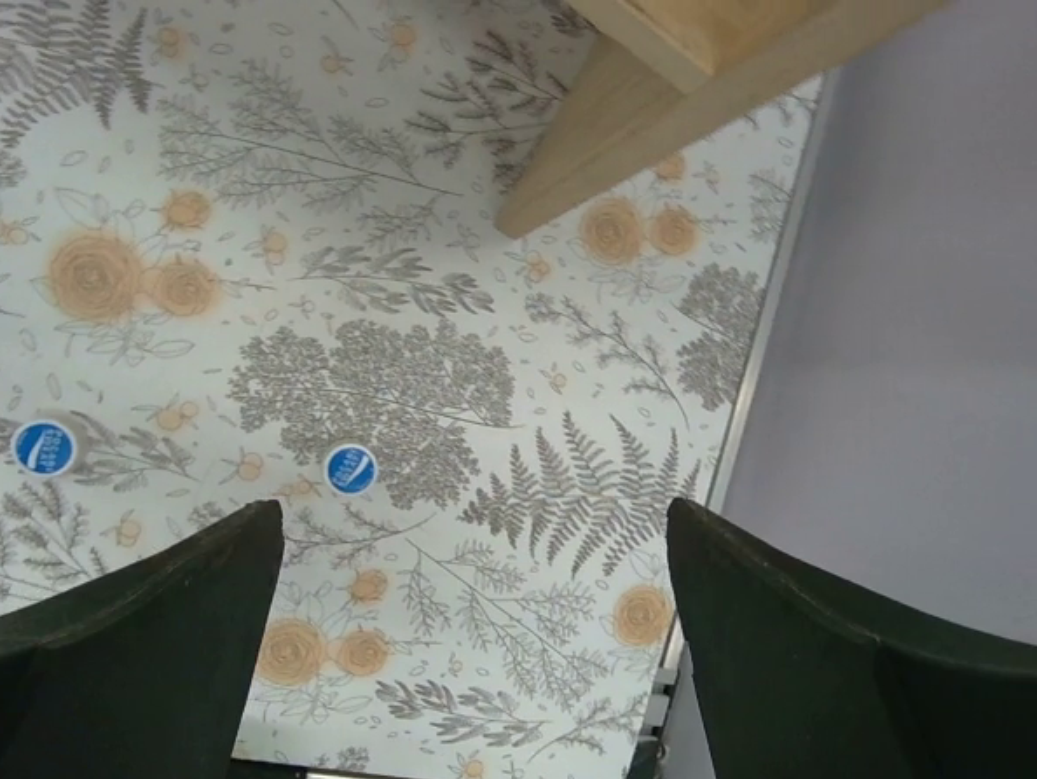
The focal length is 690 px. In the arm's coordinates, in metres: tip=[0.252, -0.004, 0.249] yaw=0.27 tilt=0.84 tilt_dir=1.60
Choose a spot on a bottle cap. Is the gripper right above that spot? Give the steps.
Bottle cap: at (348, 463)
Going straight down, the gripper lands at: (365, 433)
Gap right in the image ≈ -0.010 m
Gap up in the image ≈ -0.015 m
Image right, in the arm's axes = (cos(yaw), sin(yaw)) = (cos(0.27), sin(0.27)) = (0.964, 0.267)
Image up, in the arm's axes = (-sin(yaw), cos(yaw)) = (-0.267, 0.964)
Move = gap right × image right + gap up × image up = -0.010 × (0.964, 0.267) + (-0.015) × (-0.267, 0.964) = (-0.006, -0.017) m
Target = tip + move = (0.252, -0.004) + (-0.006, -0.017) = (0.246, -0.021) m
Distance to move = √((-0.006)² + (-0.017)²) = 0.018 m
Lined up (within 0.02 m)? 0.018 < 0.02, so yes
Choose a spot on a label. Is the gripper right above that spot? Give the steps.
Label: at (42, 444)
Going straight down, the gripper lands at: (365, 433)
Gap right in the image ≈ -0.155 m
Gap up in the image ≈ -0.002 m
Image right, in the arm's axes = (cos(yaw), sin(yaw)) = (cos(0.27), sin(0.27)) = (0.964, 0.267)
Image up, in the arm's axes = (-sin(yaw), cos(yaw)) = (-0.267, 0.964)
Move = gap right × image right + gap up × image up = -0.155 × (0.964, 0.267) + (-0.002) × (-0.267, 0.964) = (-0.149, -0.043) m
Target = tip + move = (0.252, -0.004) + (-0.149, -0.043) = (0.103, -0.047) m
Distance to move = √((-0.149)² + (-0.043)²) = 0.155 m
Lined up (within 0.02 m)? 0.155 ≥ 0.02, so no
